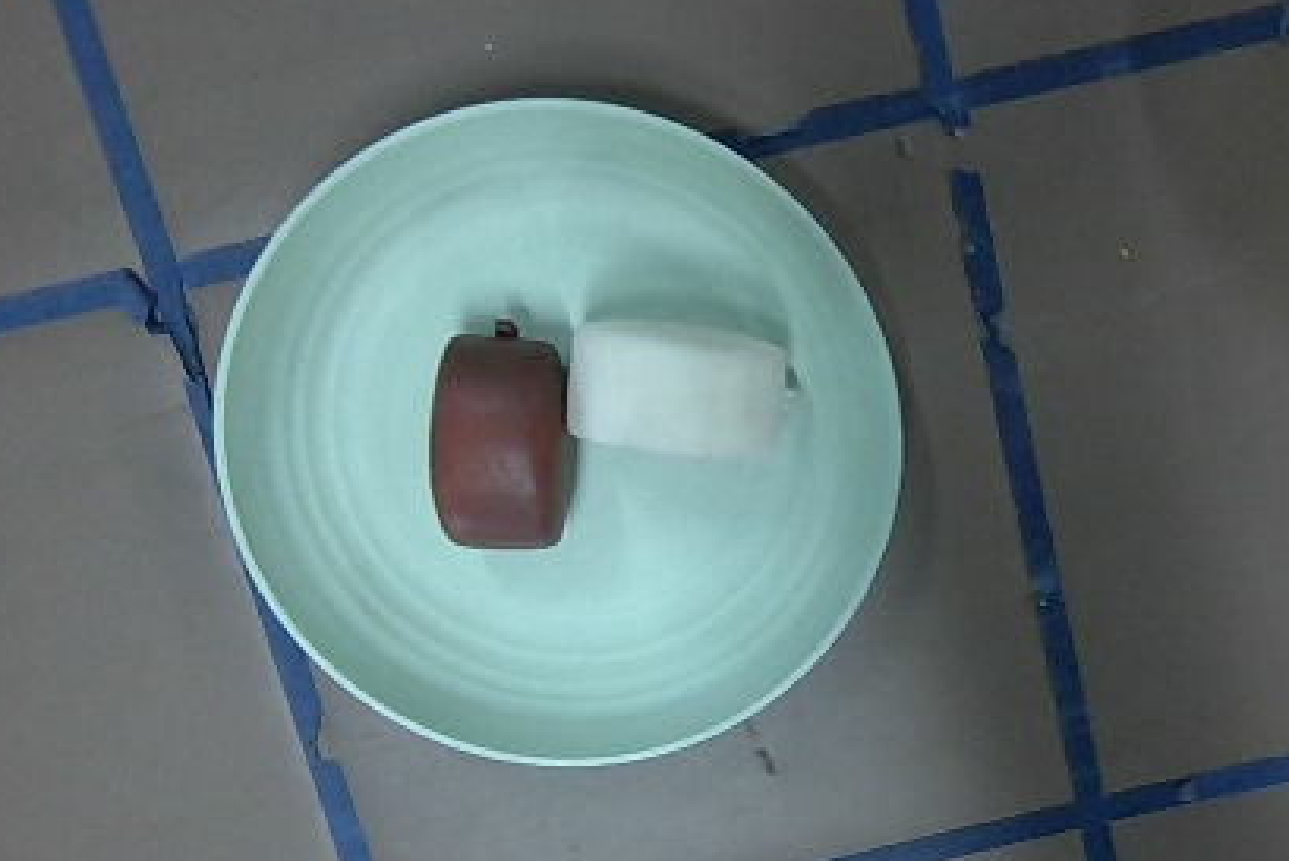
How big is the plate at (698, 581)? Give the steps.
Real span: about 19.9 cm
Opposite edges: (215, 430), (899, 430)
Apparent span = 899 - 215 = 684 px
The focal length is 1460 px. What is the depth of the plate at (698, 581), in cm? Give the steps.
Distance from the camera = focal length * real span / apparent span = 1460 * 19.9 / 684 = 42.5 cm
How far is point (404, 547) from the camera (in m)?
0.45
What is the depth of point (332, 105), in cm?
43.1
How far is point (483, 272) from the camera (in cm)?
43.8
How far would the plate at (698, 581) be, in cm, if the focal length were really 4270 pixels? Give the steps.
Distance from the camera = focal length * real span / apparent span = 4270 * 19.9 / 684 = 124.2 cm
